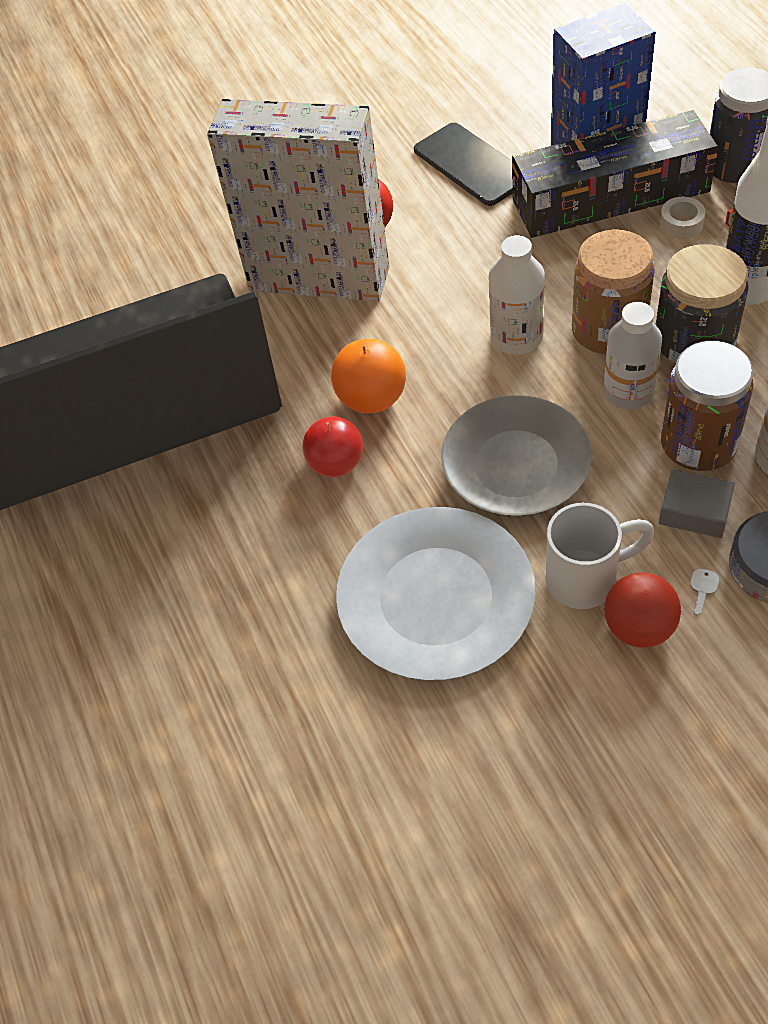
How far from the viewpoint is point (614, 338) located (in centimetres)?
114.4

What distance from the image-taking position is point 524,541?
1126 millimetres

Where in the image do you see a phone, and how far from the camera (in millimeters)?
[468,162], 1428 millimeters

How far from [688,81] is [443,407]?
60.4 centimetres

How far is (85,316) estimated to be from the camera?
1.36 m

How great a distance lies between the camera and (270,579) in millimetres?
1130

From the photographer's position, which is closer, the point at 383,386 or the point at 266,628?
the point at 266,628

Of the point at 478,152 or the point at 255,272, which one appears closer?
the point at 255,272

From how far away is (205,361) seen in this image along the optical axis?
1.11 m

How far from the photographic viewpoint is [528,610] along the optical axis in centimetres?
106.7

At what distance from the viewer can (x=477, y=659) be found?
1046 mm

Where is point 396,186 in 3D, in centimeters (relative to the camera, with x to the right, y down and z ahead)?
(1.5, -39.9, 142.8)

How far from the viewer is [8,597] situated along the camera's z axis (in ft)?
3.77

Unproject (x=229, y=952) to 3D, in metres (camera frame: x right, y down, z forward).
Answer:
(-0.124, 0.354, 0.937)

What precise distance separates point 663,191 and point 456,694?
2.191ft

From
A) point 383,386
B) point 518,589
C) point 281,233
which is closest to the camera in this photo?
point 518,589

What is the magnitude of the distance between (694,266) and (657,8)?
60.3cm

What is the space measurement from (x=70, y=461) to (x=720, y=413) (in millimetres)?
636

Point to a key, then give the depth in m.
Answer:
(703, 586), 1.076 m
